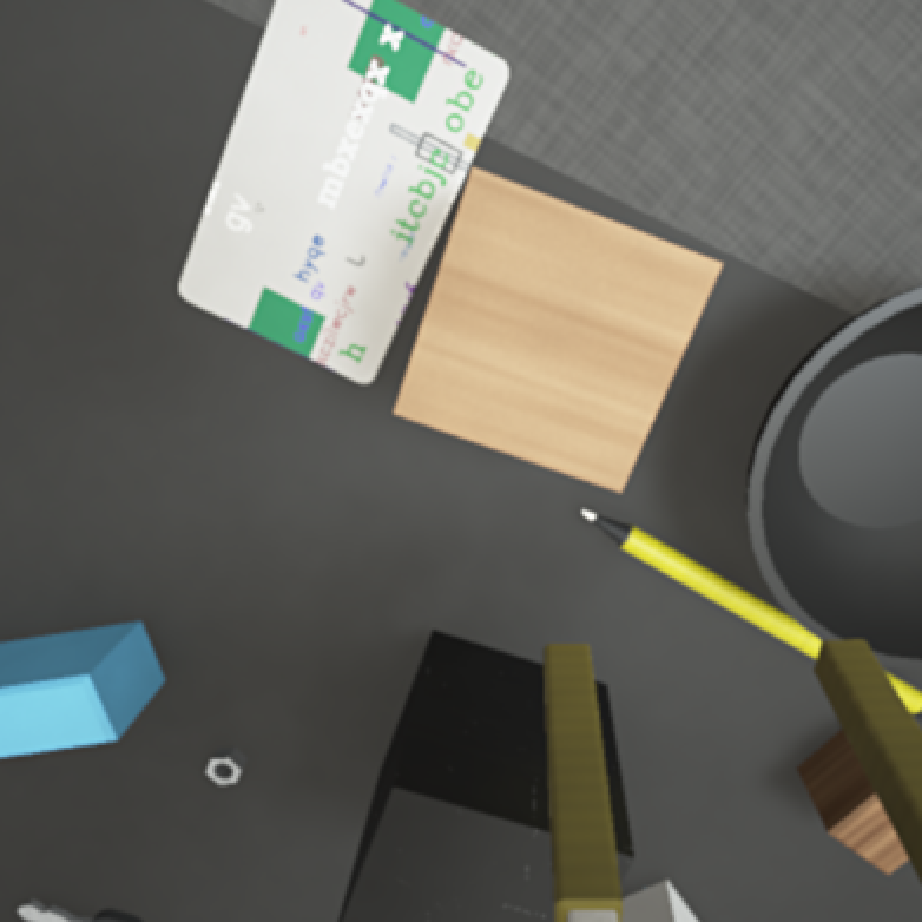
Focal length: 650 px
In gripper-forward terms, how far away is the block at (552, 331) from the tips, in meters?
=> Roughly 0.04 m
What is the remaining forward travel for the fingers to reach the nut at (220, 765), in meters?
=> Roughly 0.06 m
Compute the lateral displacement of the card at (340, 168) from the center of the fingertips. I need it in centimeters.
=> Left: 7 cm
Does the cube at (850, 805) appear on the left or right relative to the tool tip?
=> Right
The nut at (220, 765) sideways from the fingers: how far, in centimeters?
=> Left: 13 cm
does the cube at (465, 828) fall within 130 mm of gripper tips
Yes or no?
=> Yes
